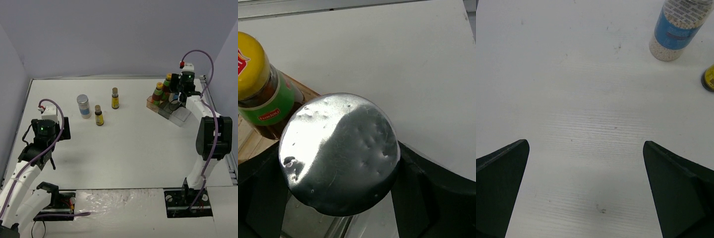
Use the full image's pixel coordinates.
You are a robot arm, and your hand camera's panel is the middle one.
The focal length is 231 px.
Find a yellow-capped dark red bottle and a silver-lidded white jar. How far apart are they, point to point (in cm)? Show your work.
Yellow-capped dark red bottle: at (241, 75), depth ≈ 10.3 cm
Silver-lidded white jar: at (340, 152), depth ≈ 10.3 cm
Gap in the image plane ≈ 5.6 cm
Depth gap = 10.3 − 10.3 = 0.0 cm
Total distance = √(gap in the image plane² + depth gap²) = √(5.6² + 0.0²) = 5.6 cm
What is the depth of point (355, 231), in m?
0.265
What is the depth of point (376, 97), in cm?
30.2
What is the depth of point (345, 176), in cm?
10.1
